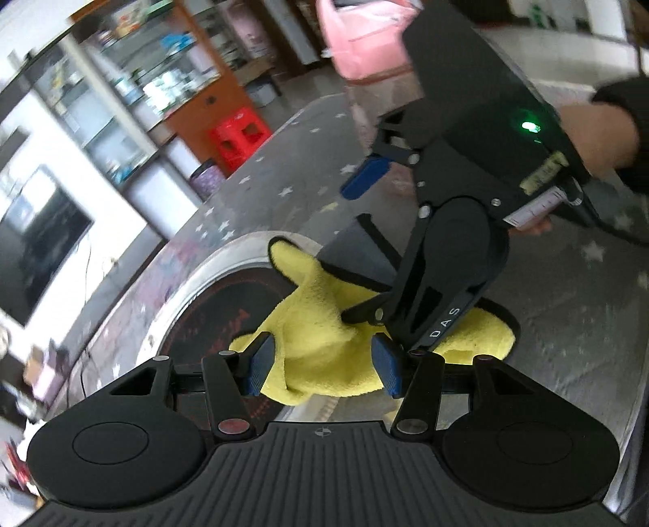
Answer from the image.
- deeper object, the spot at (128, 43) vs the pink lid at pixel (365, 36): The spot at (128, 43).
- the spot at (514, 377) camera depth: 0.073 m.
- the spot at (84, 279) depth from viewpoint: 1.768 m.
